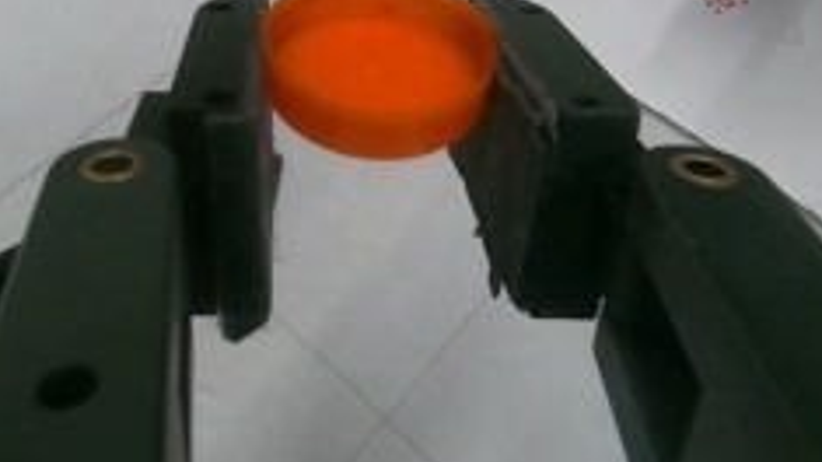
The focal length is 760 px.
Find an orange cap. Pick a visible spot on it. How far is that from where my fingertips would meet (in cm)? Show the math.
Where the fingertips would meet: at (348, 93), depth: about 10.8 cm
Orange cap: at (379, 61), depth: about 8.3 cm
Forward = object depth - fingertip depth = 8.3 - 10.8 = -2.5 cm
Right of the fingertips: about 0.2 cm
Down from the fingertips: about -0.2 cm
Distance = sqrt(forward^2 + right^2 + down^2) = sqrt((-2.5)^2 + 0.2^2 + (-0.2)^2) = 2.5 cm
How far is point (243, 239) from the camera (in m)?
0.077
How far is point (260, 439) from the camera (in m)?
0.143
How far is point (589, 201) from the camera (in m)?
0.074
